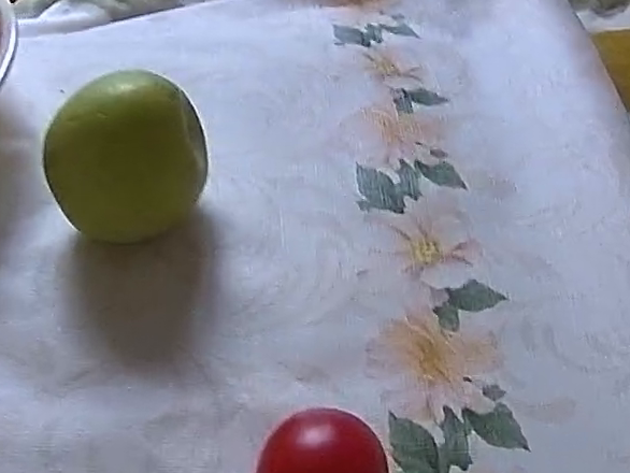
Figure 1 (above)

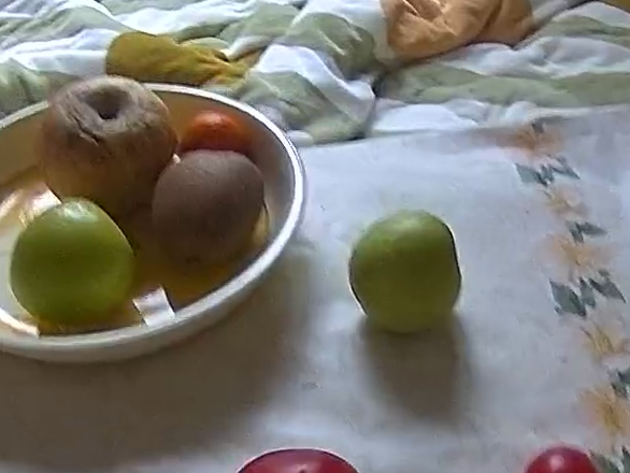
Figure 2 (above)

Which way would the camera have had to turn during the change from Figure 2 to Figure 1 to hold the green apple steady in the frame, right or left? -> Left.
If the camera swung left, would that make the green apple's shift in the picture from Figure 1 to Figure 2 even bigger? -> Yes.
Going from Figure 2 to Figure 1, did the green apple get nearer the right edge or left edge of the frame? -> Left edge.
